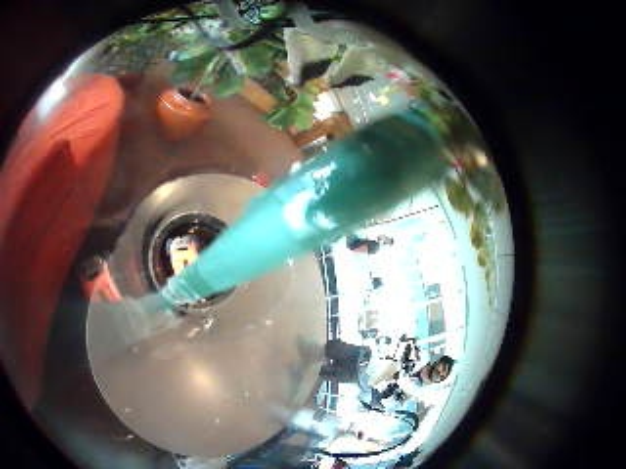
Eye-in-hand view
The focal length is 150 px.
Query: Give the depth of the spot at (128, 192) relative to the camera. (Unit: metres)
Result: 0.197
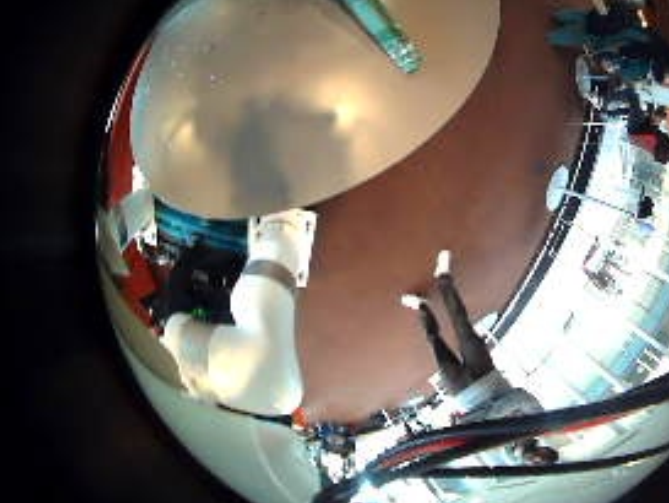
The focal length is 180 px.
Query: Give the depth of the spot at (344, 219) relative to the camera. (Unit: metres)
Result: 1.131
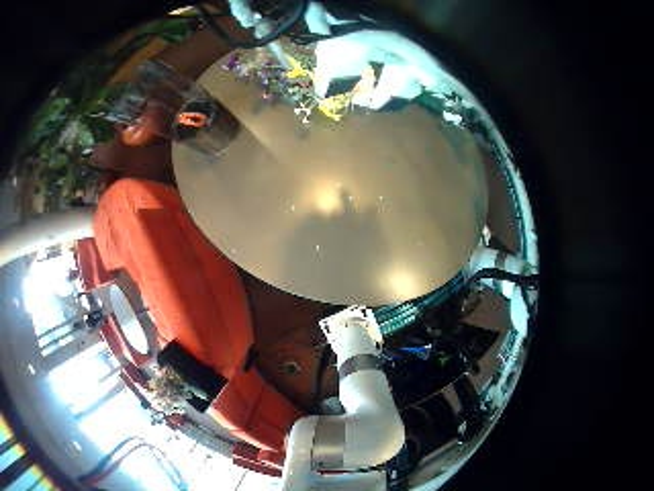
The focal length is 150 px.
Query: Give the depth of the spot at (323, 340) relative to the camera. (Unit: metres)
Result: 1.111
